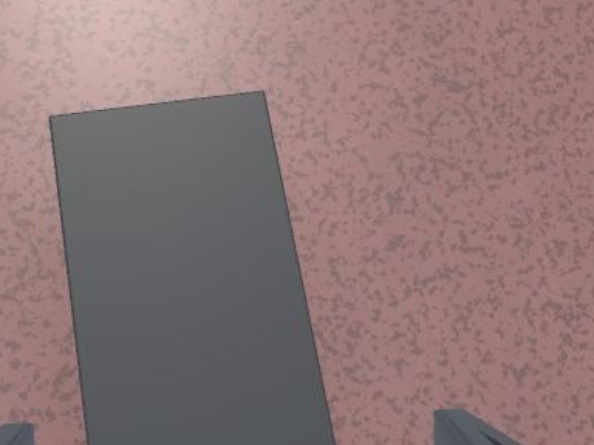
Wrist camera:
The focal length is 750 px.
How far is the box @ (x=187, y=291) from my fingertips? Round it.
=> 7 cm
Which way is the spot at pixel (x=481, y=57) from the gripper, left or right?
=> right
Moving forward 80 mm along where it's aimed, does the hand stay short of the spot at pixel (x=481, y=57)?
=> yes
